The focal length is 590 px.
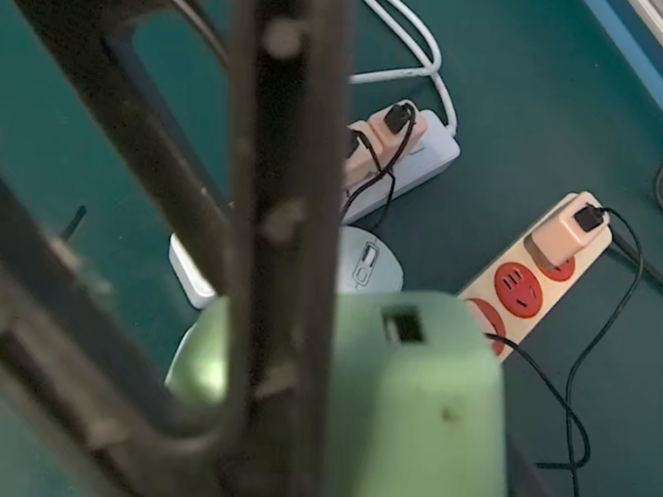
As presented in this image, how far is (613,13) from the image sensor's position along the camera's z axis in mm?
647

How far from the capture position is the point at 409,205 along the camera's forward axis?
0.472 meters

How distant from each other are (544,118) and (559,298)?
7.02 inches

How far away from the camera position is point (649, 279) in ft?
1.724

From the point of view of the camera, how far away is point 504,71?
0.580 metres

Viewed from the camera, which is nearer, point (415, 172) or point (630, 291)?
point (415, 172)

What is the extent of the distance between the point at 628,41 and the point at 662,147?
12.3cm

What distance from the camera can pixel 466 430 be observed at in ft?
0.260

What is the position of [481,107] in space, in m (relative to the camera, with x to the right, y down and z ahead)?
(0.143, -0.127, 0.546)

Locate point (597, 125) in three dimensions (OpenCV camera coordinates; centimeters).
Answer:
(27.1, -12.0, 59.1)

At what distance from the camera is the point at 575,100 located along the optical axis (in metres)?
0.596

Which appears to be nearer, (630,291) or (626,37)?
(630,291)

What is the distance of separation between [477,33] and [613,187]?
19.4cm

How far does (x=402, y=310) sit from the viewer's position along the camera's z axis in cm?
8.7

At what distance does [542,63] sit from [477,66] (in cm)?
8.6

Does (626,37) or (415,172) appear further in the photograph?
(626,37)

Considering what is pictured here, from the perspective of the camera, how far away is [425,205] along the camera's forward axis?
1.563 feet

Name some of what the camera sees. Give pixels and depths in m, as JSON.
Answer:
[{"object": "white power strip", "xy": [414, 162], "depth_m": 0.462}]
